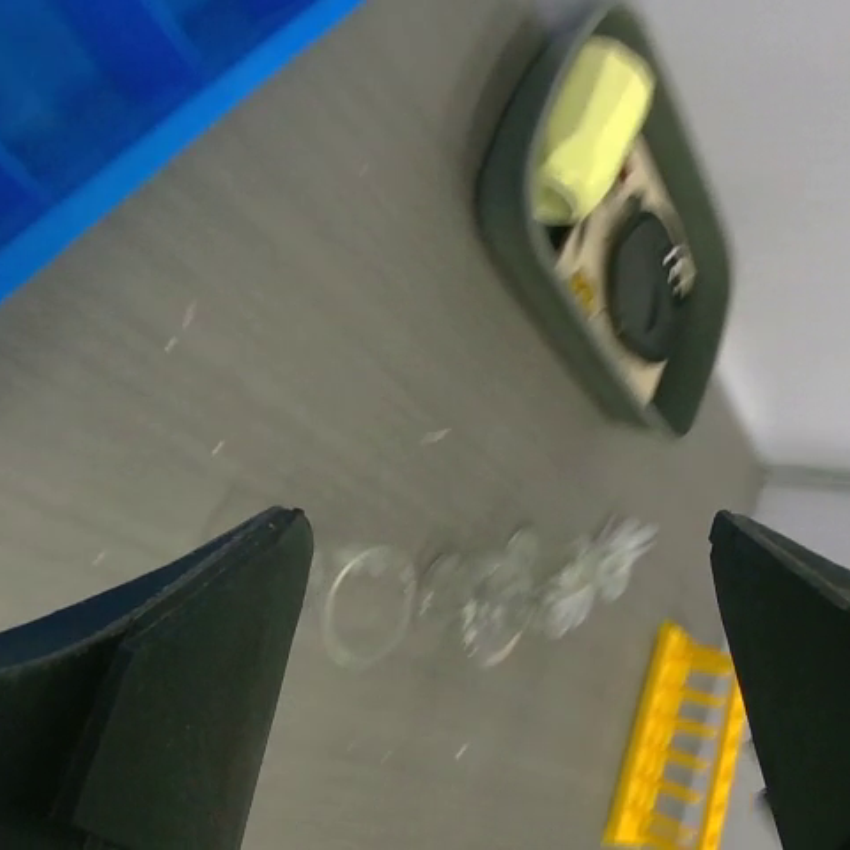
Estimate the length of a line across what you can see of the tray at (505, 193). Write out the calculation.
True size ~ 36.3 cm
Edges: (534, 54), (679, 437)
Apparent size = sqrt((679 - 534)**2 + (437 - 54)**2) = 410 px
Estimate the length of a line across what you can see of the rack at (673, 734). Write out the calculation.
True size ~ 11.8 cm
Edges: (632, 732), (737, 758)
Apparent size = sqrt((737 - 632)**2 + (758 - 732)**2) = 108 px
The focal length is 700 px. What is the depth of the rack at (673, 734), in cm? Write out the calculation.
Distance = focal length * true size / apparent size = 700 * 11.8 / 108 = 76.5 cm
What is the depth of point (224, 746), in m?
0.100
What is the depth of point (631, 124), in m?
0.516
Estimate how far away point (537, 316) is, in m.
0.555
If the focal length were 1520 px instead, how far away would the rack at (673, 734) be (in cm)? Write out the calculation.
Distance = focal length * true size / apparent size = 1520 * 11.8 / 108 = 166.1 cm
